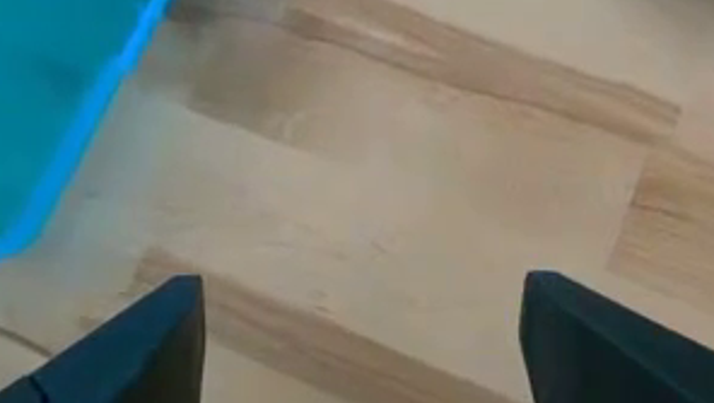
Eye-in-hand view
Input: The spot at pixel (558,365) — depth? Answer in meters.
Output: 0.097 m
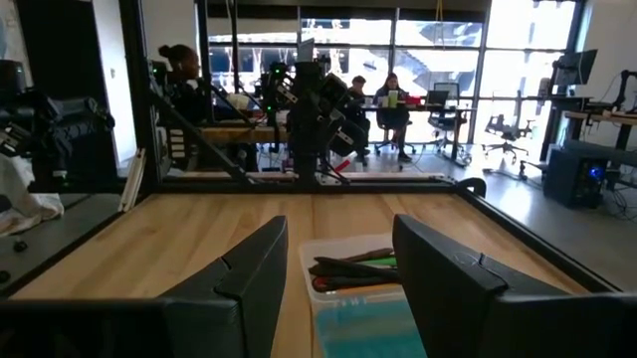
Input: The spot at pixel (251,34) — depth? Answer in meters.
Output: 4.478 m
